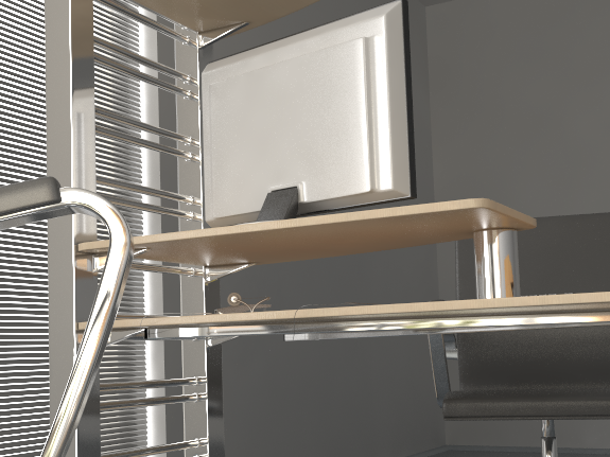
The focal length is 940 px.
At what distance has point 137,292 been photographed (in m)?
3.54

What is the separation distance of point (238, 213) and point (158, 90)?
1843 mm

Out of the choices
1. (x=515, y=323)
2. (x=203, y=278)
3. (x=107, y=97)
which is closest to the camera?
(x=515, y=323)

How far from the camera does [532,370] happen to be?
274cm

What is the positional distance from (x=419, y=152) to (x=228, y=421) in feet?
9.43

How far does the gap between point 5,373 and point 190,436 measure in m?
0.92

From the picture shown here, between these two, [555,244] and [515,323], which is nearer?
[515,323]

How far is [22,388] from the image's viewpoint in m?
2.95

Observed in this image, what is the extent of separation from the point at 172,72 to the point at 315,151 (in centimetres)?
62

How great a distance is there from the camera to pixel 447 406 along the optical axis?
2299mm

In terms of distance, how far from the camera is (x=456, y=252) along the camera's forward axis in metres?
2.91

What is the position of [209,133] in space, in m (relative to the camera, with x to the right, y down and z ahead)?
(-0.21, -0.21, 2.04)

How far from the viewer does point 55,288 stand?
188cm

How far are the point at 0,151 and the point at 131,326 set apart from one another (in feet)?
4.68

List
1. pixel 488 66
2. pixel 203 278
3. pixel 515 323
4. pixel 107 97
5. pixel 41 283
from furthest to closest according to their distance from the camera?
pixel 488 66, pixel 107 97, pixel 41 283, pixel 203 278, pixel 515 323

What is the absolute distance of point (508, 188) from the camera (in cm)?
616

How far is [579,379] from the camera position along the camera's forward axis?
2.71m

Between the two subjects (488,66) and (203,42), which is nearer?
(203,42)

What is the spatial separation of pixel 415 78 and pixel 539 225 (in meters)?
3.51

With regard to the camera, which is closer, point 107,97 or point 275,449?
point 107,97

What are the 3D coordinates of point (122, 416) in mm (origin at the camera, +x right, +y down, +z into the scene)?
(-668, 688, 3387)

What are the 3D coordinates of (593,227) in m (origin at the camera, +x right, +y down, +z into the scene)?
(0.85, 0.00, 2.84)

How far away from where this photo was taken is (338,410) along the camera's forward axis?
4.81m
